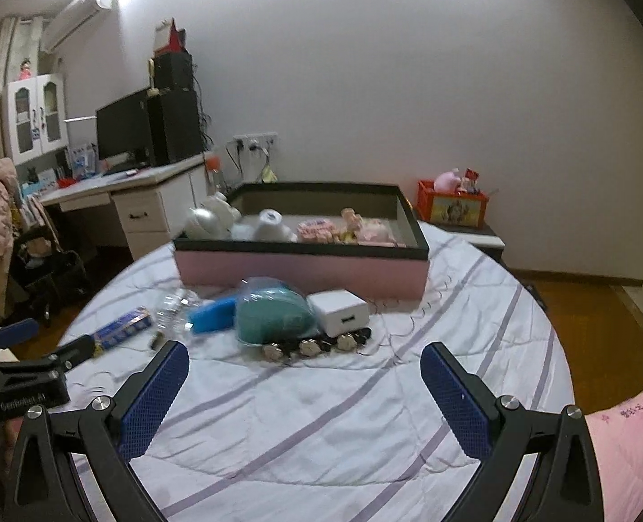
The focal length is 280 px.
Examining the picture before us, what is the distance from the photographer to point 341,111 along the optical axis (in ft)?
4.00

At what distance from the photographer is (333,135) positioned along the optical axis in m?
1.29

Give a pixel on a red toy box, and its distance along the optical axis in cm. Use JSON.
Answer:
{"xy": [452, 202], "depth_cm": 116.0}

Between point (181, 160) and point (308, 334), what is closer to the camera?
point (308, 334)

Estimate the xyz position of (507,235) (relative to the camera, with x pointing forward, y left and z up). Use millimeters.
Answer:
(1395, -1121, 156)

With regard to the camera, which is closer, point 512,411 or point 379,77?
point 512,411

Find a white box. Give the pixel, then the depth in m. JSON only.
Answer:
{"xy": [338, 312], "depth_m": 0.220}

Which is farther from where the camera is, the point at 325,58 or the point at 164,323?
the point at 325,58

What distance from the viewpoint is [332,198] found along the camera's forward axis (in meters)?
0.47

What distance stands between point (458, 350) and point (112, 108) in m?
1.91

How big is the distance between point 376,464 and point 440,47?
5.066 feet

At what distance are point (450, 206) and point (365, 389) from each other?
1.19 metres

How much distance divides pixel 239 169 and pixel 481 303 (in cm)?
141.9

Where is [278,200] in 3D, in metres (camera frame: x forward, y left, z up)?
(0.477, 0.074, 0.107)

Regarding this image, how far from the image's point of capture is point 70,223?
4.528ft

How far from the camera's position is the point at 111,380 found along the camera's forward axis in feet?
0.56

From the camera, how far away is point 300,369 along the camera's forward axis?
203 millimetres

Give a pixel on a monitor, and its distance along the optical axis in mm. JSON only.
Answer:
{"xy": [123, 128], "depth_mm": 1176}

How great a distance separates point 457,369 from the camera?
3.32 inches

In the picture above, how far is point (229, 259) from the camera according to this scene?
28.2 cm
